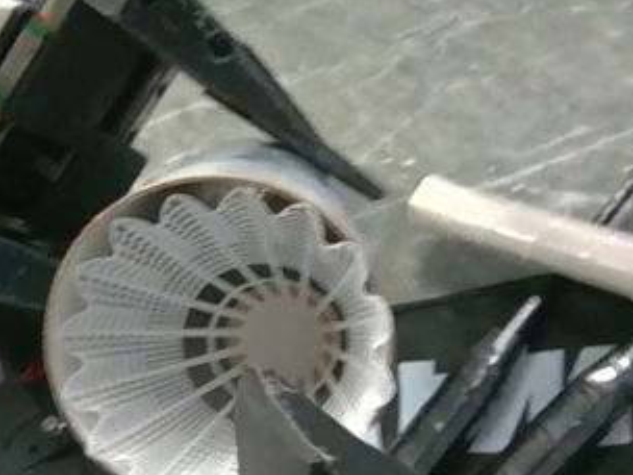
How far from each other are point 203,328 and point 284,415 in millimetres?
67

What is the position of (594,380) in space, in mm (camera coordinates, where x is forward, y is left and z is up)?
(415, -114, -61)

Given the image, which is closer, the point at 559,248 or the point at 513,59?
the point at 559,248

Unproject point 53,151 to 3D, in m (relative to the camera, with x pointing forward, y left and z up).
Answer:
(0.282, 0.085, 0.028)

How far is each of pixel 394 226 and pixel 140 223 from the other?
378 millimetres

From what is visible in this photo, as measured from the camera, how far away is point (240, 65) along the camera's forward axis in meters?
0.274

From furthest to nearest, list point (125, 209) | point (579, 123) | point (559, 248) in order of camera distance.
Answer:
point (579, 123)
point (559, 248)
point (125, 209)

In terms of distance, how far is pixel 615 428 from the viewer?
421 mm

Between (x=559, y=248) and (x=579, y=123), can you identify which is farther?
(x=579, y=123)

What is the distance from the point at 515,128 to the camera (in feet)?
1.765

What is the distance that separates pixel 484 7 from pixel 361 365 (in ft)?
1.525

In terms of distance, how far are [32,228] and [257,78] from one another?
89mm

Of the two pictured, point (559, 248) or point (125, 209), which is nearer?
point (125, 209)

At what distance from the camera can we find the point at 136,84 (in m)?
0.302

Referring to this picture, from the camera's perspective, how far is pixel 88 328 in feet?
0.558

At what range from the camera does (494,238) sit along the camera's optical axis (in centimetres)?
46.1

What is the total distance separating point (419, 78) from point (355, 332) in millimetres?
431

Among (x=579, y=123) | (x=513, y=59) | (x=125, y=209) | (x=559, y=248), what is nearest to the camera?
(x=125, y=209)

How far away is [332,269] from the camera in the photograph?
0.172 metres

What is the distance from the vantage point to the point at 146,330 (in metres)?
0.174

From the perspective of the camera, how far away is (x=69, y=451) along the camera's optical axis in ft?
1.742

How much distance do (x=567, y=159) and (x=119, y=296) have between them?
0.384m

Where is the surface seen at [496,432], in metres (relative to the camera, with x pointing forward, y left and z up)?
(0.439, -0.080, -0.090)
